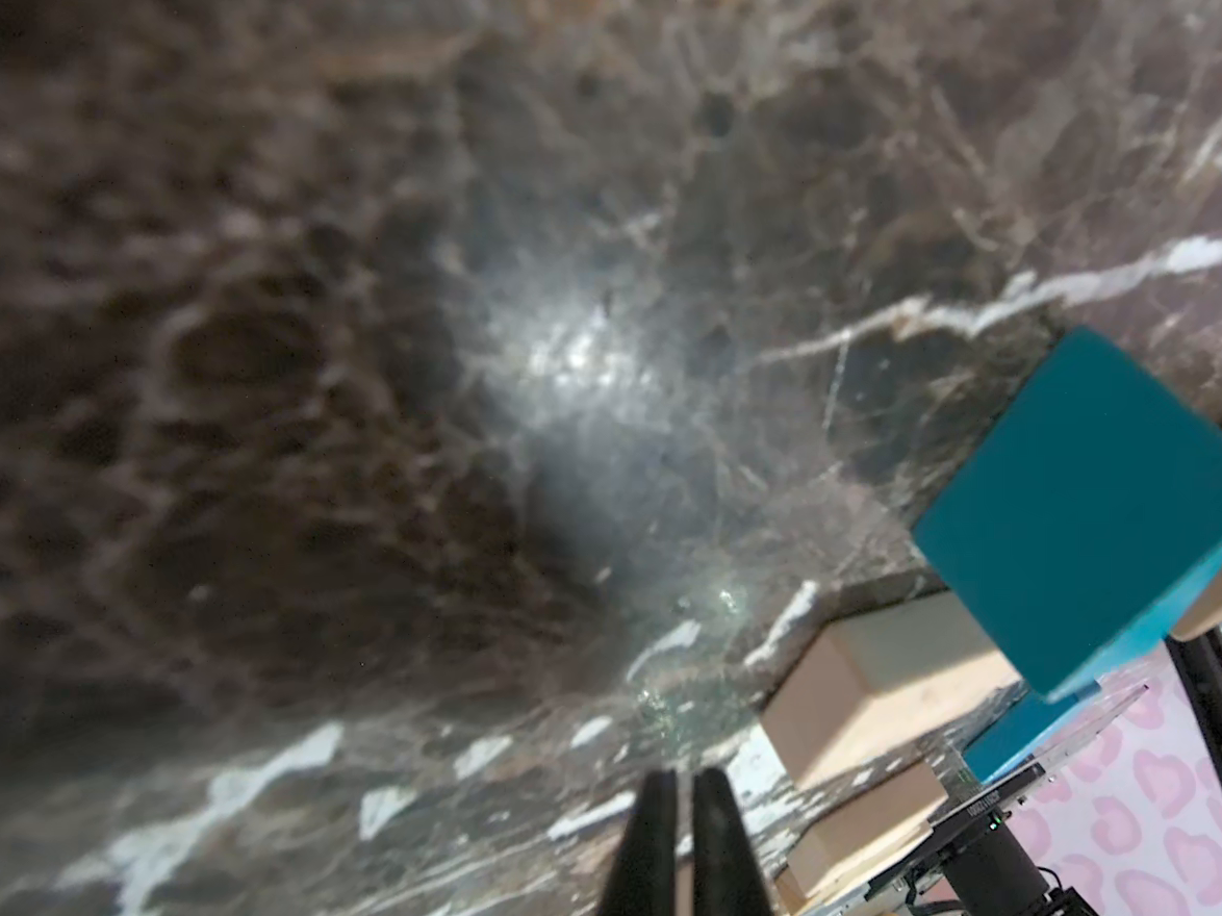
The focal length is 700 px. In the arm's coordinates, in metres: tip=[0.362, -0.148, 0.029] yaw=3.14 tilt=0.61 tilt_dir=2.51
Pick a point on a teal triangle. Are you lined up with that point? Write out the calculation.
Teal triangle: at (1086, 516)
Going straight down, the gripper lands at: (637, 703)
Error right in the picture ≈ 0.058 m
Error up in the picture ≈ 0.028 m
Picture right, in the arm's axes = (cos(yaw), sin(yaw)) = (cos(3.14), sin(3.14)) = (-1.000, 0.002)
Picture up, in the arm's axes = (-sin(yaw), cos(yaw)) = (-0.002, -1.000)
Move = error right × picture right + error up × picture up = 0.058 × (-1.000, 0.002) + 0.028 × (-0.002, -1.000) = (-0.058, -0.028) m
Goal = tip + move = (0.362, -0.148) + (-0.058, -0.028) = (0.304, -0.176) m
Length of the move = √((-0.058)² + (-0.028)²) = 0.064 m
Lined up (within 0.02 m)? 0.064 ≥ 0.02, so no
